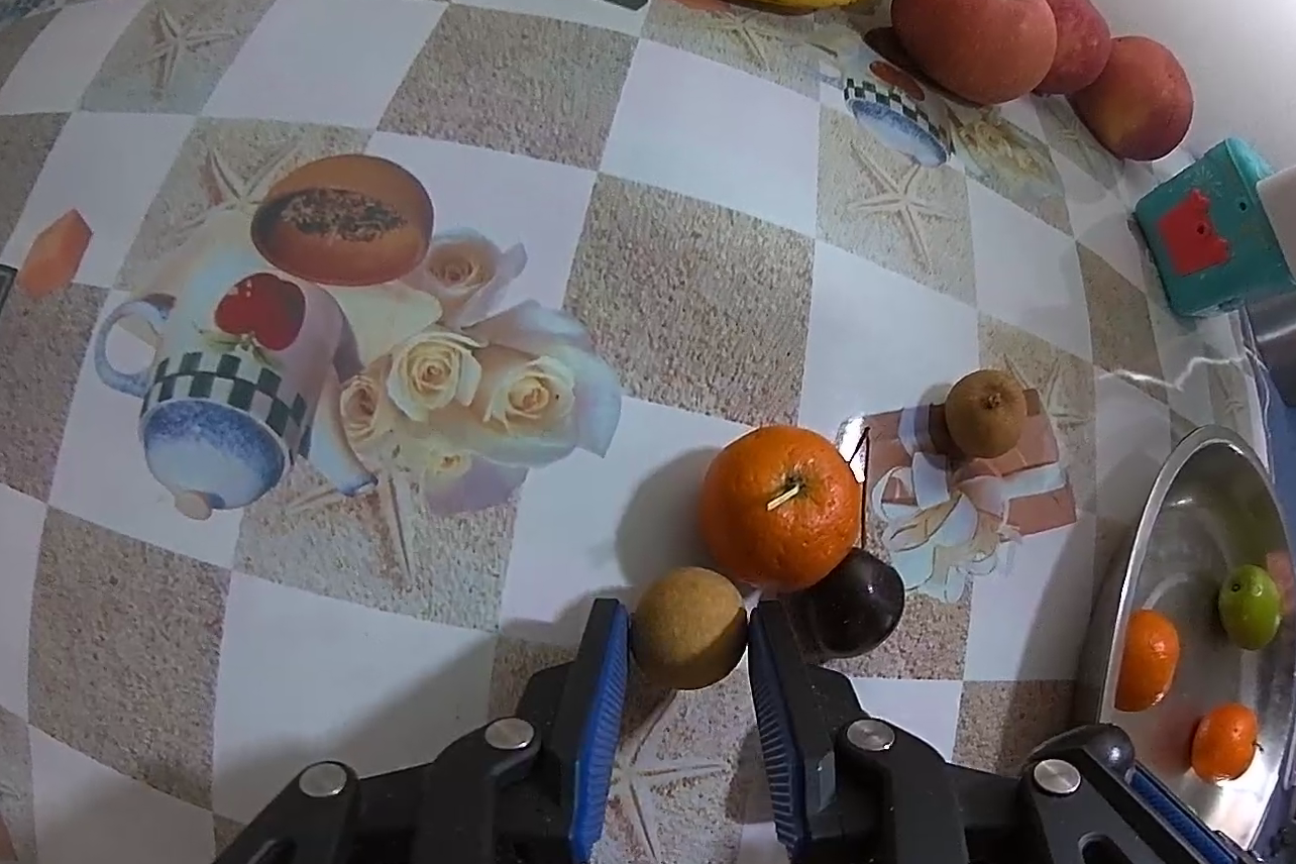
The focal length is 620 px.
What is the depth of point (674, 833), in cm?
13.4
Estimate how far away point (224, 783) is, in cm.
10.2
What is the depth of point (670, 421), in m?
0.155
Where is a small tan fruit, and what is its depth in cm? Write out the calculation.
Location: (687, 627)
Edges: (689, 567), (689, 689)
Size in pixels = 689 - 567 = 122 px
Real size ≈ 2.6 cm
Depth = focal length × real size / size in pixels = 620 × 2.6 / 122 = 13.2 cm
